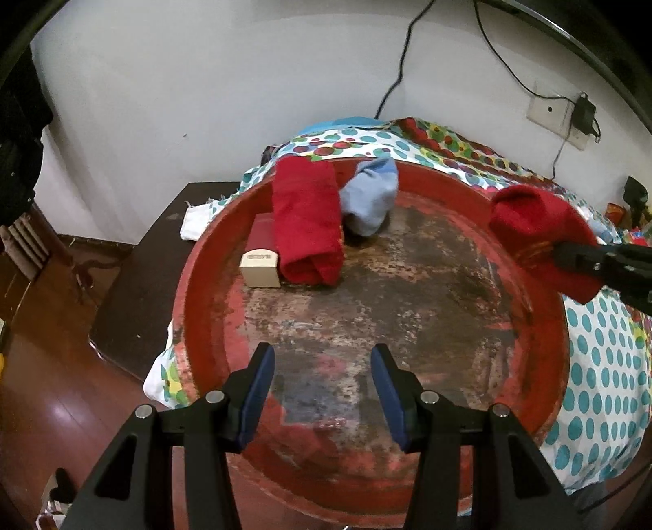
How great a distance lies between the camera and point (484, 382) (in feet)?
0.488

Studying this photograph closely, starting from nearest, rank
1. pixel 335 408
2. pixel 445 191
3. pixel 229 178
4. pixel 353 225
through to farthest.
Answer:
pixel 335 408 → pixel 353 225 → pixel 445 191 → pixel 229 178

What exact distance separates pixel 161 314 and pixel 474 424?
431 mm

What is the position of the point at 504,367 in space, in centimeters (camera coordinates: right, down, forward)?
(14.7, 6.9, 15.3)

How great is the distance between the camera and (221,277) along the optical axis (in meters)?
0.202

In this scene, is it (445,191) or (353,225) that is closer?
(353,225)

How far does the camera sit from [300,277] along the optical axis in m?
0.188

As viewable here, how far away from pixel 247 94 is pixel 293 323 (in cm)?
46.1

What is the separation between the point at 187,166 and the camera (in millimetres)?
549

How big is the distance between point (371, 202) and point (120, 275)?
0.515 m

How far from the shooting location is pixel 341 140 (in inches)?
12.40

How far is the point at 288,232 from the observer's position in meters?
0.177

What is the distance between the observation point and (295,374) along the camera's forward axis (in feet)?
0.530

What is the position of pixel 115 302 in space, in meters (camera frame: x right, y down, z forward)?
(-0.402, 0.041, 0.366)

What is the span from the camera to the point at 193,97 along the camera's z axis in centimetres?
38.5

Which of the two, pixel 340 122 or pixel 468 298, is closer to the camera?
pixel 468 298

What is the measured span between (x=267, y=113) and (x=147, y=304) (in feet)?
1.402
